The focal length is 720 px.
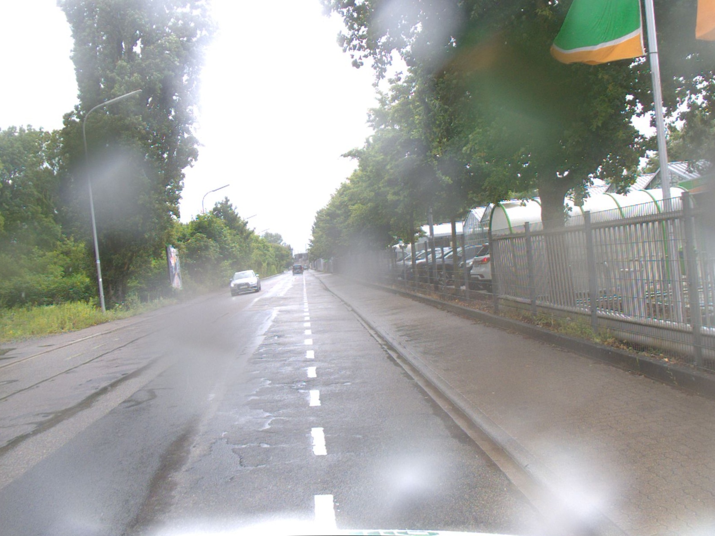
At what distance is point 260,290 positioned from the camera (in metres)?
48.2

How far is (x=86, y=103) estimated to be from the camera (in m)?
44.8

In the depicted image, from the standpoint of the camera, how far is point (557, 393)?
24.7ft

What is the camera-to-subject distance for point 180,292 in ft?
150

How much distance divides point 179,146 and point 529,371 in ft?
132

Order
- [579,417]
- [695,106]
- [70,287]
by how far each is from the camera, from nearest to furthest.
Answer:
[579,417] < [695,106] < [70,287]

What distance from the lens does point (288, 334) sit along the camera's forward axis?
53.8 feet

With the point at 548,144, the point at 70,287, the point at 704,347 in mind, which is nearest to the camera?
the point at 704,347

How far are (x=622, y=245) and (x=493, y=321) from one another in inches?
193

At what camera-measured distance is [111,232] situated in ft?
143

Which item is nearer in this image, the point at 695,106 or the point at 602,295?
the point at 602,295

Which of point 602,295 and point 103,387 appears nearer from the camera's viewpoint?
point 602,295

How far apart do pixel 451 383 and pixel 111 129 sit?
124 feet

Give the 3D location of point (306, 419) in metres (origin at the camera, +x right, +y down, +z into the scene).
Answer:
(-0.50, 1.42, 7.11)

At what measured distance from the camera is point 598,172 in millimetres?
12995

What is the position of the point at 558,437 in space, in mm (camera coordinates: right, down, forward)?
(1640, 1319, 5938)

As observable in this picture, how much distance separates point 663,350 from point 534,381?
1.57 metres

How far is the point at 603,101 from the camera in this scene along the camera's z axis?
36.3 feet

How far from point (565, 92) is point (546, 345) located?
431cm

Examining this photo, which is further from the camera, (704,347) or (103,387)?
(103,387)

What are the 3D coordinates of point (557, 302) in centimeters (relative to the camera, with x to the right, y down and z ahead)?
(328, 54, 1195)

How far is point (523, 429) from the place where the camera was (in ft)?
20.7

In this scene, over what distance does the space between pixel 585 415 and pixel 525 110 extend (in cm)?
661
